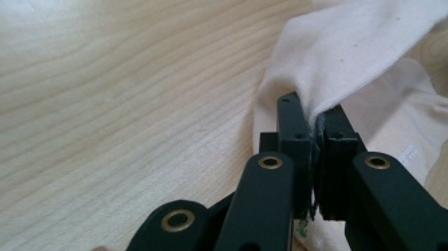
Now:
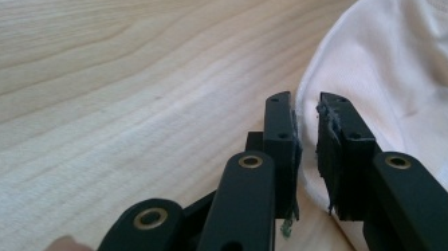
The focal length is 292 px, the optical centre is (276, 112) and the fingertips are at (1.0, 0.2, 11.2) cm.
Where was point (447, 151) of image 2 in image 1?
[404, 143]
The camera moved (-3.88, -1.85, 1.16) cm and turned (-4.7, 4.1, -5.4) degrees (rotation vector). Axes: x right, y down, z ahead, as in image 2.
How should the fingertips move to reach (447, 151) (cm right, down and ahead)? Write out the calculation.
Match in image 1: (404, 143)
Lens distortion: small
With the camera's turn undone = (404, 143) rotated by (4.7, -4.1, 5.4) degrees = (377, 129)
Parallax in x = 377 - 447 = -70 px
Pixels from centre = 377 - 276 = 101 px
Depth = (focal length · move right - pixels from centre · move ahead) / parallax = (292 · (-3.88) - 101 · 1.16) / (-70) = (-1132.96 - 117.16) / (-70) = -1250.12 / (-70) = 17.9 cm
Right of the camera = (x - centre x) · depth / focal length = (447 - 276) · 17.9 / 292 = 10.5 cm
Down from the camera = (y - centre y) · depth / focal length = (151 - 112) · 17.9 / 292 = 2.4 cm
Offset = (right, down, depth) - fingertips = (10.5, 2.4, 17.9) - (1.0, 0.2, 11.2) = (9.5, 2.2, 6.7) cm
Between the fingers? no
